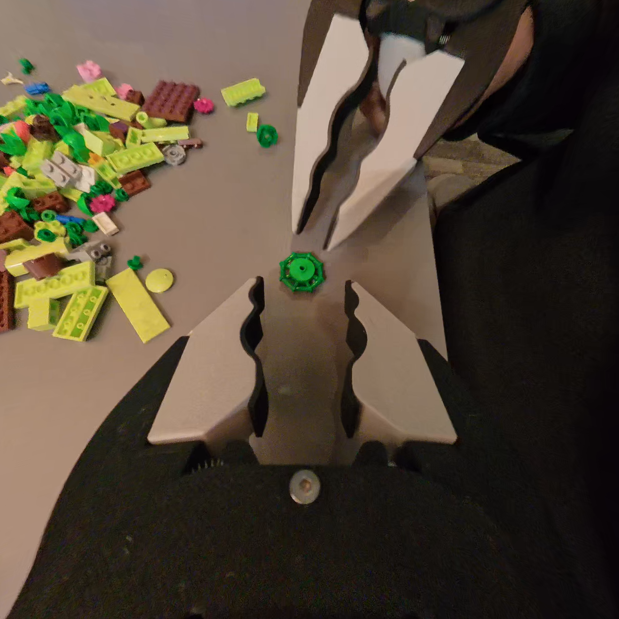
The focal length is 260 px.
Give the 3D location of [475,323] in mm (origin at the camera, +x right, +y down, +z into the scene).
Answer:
(110, 9, 172)

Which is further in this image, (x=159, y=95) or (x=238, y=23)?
(x=238, y=23)

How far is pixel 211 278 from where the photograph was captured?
6.59 inches

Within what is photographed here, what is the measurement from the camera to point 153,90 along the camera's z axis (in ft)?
0.70

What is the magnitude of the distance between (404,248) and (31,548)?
0.26 meters

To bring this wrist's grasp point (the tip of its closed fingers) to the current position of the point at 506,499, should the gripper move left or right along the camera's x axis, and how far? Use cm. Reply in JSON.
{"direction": "right", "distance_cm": 4.0}

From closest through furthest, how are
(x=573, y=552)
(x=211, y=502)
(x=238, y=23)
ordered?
(x=211, y=502), (x=573, y=552), (x=238, y=23)

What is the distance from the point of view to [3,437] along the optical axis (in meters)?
0.13

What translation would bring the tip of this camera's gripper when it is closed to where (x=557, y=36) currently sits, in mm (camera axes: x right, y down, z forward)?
(165, -167, 20)

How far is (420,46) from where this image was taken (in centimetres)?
13.2

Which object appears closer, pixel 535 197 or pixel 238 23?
pixel 535 197

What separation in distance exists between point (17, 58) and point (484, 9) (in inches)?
13.33

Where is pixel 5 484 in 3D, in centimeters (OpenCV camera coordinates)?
(-14.6, 8.4, 12.5)

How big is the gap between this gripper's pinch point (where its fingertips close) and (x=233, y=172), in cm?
11.4

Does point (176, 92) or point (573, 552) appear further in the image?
point (176, 92)

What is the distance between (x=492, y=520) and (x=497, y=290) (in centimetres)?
16.1

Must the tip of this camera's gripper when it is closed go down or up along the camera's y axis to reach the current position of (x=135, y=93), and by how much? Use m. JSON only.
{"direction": "up", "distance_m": 0.154}

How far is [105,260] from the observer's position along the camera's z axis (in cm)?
16.0

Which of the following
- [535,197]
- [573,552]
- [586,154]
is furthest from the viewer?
[535,197]

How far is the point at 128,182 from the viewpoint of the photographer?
18.0cm

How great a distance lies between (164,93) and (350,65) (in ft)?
0.53

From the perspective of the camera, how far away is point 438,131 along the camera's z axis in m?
0.12

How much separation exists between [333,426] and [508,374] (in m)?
0.11

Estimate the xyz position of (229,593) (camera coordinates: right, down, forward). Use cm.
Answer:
(-1.2, 4.2, 3.8)

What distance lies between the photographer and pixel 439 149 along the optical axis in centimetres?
119.5

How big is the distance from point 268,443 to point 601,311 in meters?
0.19

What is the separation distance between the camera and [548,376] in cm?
14.2
